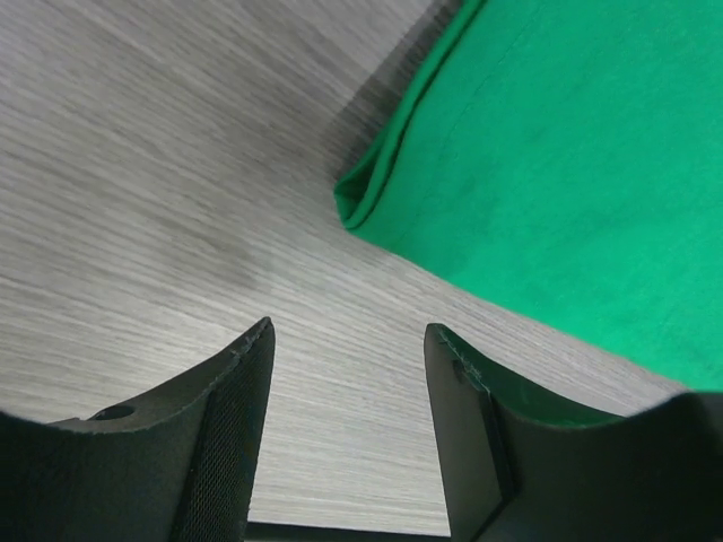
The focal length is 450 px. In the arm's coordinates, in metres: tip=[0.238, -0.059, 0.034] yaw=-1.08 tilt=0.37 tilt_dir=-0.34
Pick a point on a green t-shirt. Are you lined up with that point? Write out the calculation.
Green t-shirt: at (566, 147)
Where the gripper would land: (335, 285)
Error right in the image ≈ 0.085 m
Error up in the image ≈ 0.047 m
Image right, in the arm's axes = (cos(yaw), sin(yaw)) = (cos(-1.08), sin(-1.08)) = (0.471, -0.882)
Image up, in the arm's axes = (-sin(yaw), cos(yaw)) = (0.882, 0.471)
Move = error right × image right + error up × image up = 0.085 × (0.471, -0.882) + 0.047 × (0.882, 0.471) = (0.081, -0.053) m
New position = tip + move = (0.238, -0.059) + (0.081, -0.053) = (0.319, -0.112) m
Distance to move = √(0.081² + (-0.053)²) = 0.097 m
Lined up (within 0.02 m)? 0.097 ≥ 0.02, so no
